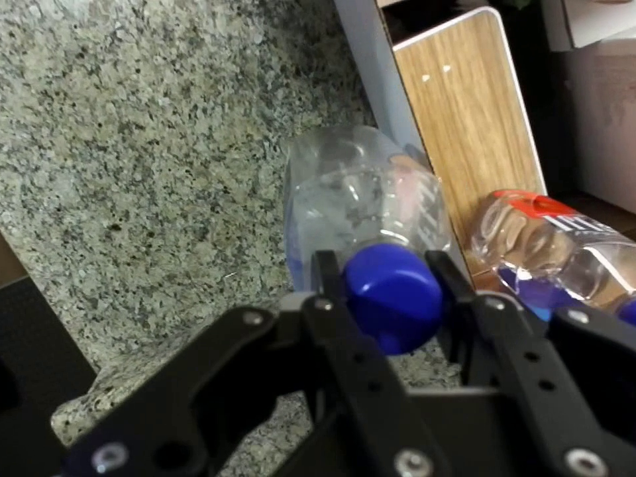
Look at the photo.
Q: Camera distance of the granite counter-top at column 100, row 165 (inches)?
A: 21.5 inches.
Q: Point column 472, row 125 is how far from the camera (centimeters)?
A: 38.4 centimeters.
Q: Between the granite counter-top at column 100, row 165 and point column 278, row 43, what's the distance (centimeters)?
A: 24.3 centimeters.
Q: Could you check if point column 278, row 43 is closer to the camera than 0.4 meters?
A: Nope.
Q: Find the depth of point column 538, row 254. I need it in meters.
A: 0.328 meters.
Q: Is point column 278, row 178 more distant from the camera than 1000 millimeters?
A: Nope.
